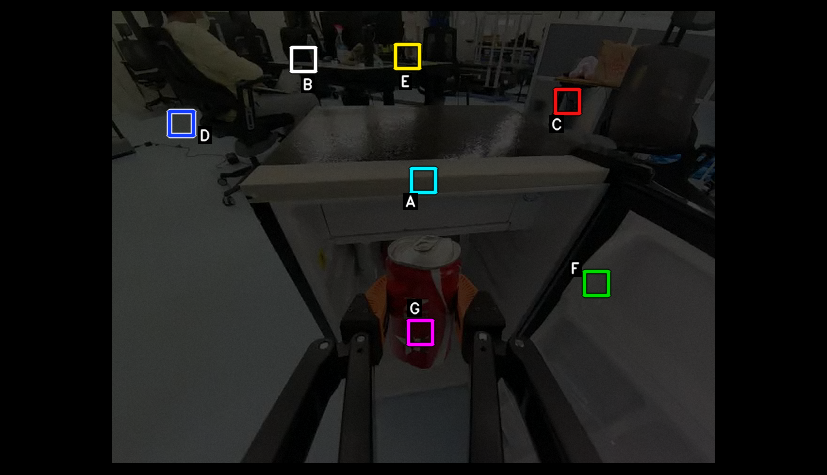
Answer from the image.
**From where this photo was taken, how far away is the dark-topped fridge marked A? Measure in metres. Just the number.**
0.252

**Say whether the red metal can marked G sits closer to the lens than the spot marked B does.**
yes

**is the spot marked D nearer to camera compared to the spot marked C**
no

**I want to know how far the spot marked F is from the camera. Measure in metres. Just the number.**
0.285

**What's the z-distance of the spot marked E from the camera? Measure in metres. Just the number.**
1.947

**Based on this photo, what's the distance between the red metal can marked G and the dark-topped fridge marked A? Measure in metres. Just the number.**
0.163

